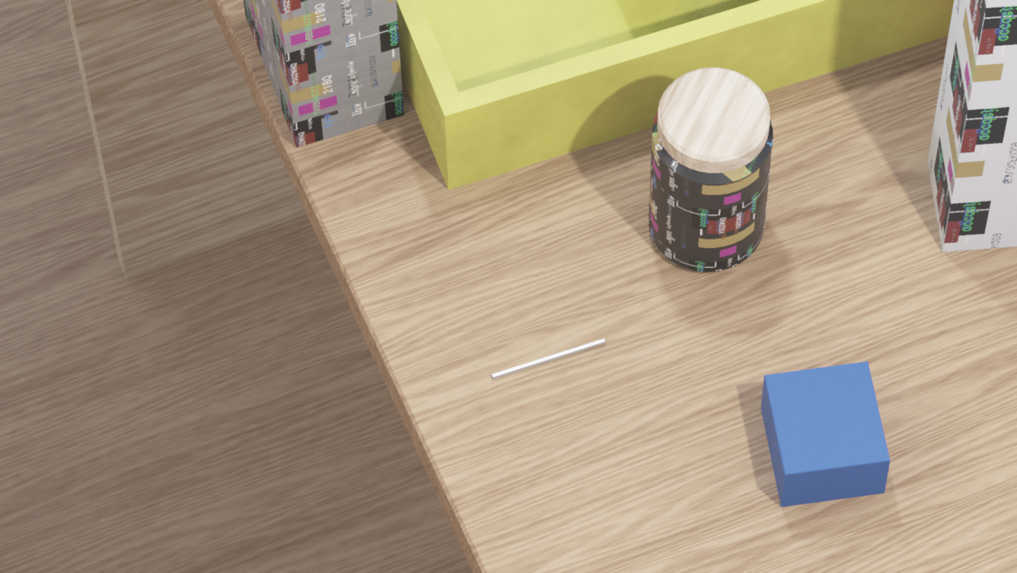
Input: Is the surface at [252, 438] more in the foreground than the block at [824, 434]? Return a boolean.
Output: false
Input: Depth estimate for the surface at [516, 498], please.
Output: ~1.90m
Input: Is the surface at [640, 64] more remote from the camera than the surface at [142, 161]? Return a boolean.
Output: false
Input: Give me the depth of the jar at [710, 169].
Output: ~1.88m
